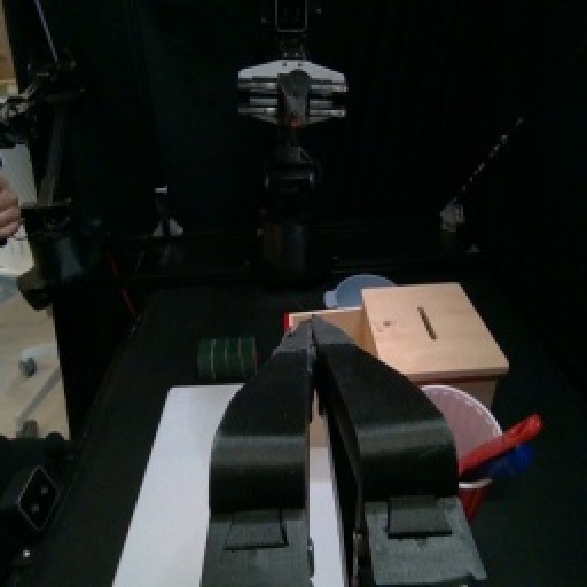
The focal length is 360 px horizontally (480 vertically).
Input: I want to know how far point 434,457 is from the camera.
Output: 0.071 m.
Input: I want to know how far point 294,384 is from the camera.
Output: 0.094 m.
Input: I want to know how far point 379,494 is from the camera.
Output: 0.071 m.
